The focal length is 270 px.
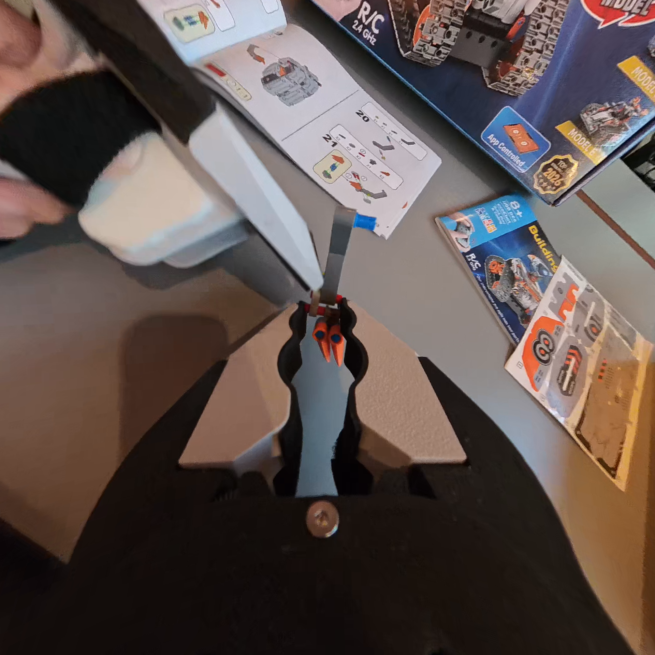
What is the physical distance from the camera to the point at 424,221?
0.228 meters

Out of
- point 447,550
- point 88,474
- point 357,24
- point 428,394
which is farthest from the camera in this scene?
point 357,24

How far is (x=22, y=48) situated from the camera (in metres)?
0.087

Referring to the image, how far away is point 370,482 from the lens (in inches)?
5.87

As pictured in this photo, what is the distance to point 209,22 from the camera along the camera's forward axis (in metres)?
0.199

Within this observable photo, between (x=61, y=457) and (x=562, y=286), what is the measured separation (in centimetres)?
37.4

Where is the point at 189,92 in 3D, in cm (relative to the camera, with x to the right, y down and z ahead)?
(-3.8, -6.5, 7.6)

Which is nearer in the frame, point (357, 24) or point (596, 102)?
point (596, 102)

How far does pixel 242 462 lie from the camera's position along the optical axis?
0.209 ft

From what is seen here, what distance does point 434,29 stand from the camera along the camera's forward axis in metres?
0.219

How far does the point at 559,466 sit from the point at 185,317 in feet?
0.879

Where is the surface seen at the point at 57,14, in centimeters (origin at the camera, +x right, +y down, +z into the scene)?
(-7.6, -8.7, 7.7)

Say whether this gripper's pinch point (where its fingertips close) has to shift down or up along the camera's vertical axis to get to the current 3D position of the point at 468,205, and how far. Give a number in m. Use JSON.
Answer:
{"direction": "up", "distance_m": 0.100}

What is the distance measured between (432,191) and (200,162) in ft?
0.718

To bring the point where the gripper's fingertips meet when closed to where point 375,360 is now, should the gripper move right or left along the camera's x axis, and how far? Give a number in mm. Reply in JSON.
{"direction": "right", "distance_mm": 18}

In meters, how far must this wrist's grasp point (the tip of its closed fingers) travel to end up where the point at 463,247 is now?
0.146

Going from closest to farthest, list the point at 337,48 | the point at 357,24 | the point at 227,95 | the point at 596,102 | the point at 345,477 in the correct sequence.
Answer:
the point at 345,477 → the point at 227,95 → the point at 596,102 → the point at 357,24 → the point at 337,48

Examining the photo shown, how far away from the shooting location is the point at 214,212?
0.096 m

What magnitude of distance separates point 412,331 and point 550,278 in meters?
0.172

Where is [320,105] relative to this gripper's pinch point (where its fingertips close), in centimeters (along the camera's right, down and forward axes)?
(-0.4, -16.8, 7.0)

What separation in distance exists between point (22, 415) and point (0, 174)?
9.1cm

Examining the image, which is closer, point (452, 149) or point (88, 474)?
point (88, 474)

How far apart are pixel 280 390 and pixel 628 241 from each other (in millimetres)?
478

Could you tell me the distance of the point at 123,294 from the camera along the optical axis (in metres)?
0.139

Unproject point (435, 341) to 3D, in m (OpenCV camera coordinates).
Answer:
(0.076, 0.010, 0.194)

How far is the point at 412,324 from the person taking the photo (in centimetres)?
19.3

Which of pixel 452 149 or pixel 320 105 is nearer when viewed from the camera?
pixel 320 105
